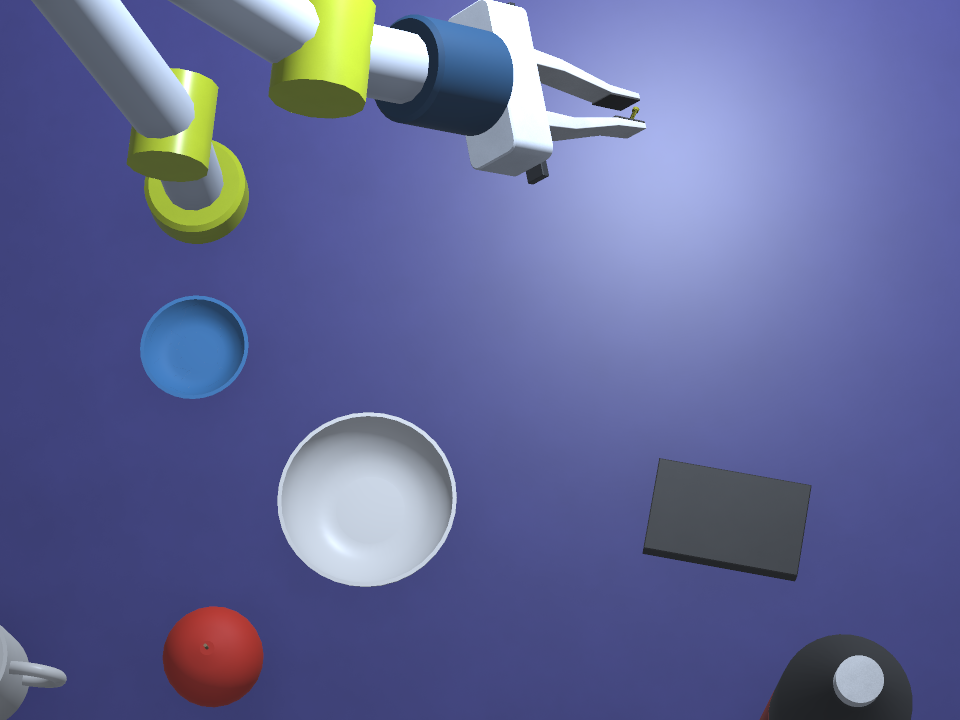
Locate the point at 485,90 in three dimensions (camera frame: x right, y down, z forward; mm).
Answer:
(4, -175, 1603)

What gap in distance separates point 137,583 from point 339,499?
0.549 feet

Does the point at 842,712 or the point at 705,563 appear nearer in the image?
the point at 842,712

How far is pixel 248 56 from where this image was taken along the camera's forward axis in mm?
2022

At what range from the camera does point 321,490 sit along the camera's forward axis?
1902mm

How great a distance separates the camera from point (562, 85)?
1715 millimetres

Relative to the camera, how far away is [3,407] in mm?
1936

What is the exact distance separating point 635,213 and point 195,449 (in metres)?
0.397

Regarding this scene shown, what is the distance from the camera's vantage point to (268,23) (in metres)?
1.506

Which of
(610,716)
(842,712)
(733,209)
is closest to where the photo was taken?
(842,712)

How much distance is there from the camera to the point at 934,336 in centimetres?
193.4

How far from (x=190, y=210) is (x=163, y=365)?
0.408 feet

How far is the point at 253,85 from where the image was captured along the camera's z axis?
2014 millimetres

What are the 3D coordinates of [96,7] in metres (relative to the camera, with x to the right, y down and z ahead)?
(-0.253, -0.232, 1.625)

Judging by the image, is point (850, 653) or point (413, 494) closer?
point (850, 653)

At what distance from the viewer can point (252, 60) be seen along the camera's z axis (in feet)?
6.629

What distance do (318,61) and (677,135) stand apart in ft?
1.776
